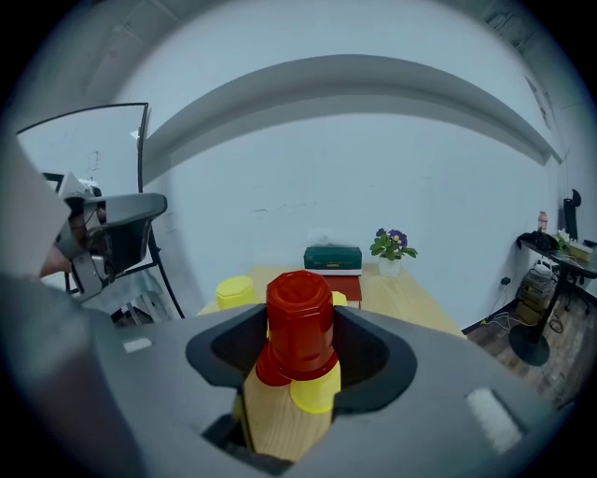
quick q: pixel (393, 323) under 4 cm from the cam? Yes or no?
no
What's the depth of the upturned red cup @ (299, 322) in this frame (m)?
Approximately 0.076 m.
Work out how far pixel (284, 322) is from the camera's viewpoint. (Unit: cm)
I'd say 7.7 cm.
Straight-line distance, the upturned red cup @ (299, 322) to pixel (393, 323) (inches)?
Looks like 2.1 in.
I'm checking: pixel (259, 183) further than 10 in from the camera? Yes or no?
yes
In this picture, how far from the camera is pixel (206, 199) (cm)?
About 59.1 cm from the camera.
